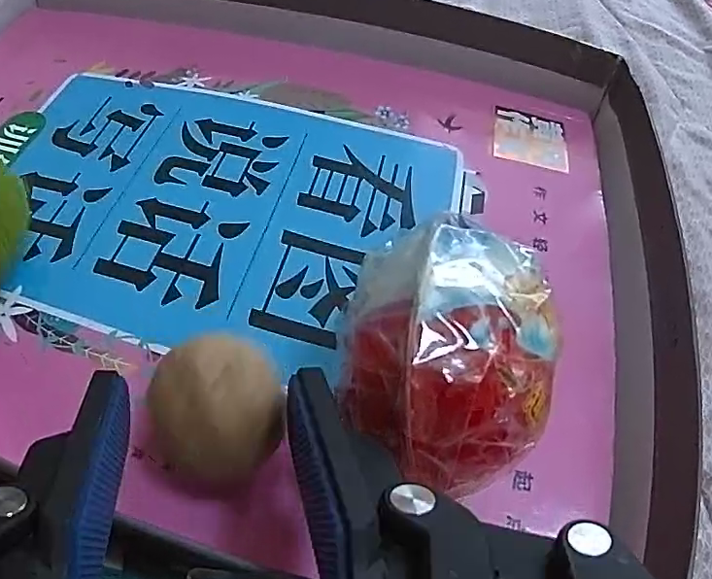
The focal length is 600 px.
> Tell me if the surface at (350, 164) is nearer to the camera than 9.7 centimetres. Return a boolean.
false
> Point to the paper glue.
not visible
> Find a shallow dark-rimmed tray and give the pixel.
(623, 98)
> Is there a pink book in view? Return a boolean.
true
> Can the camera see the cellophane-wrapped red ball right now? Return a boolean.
true
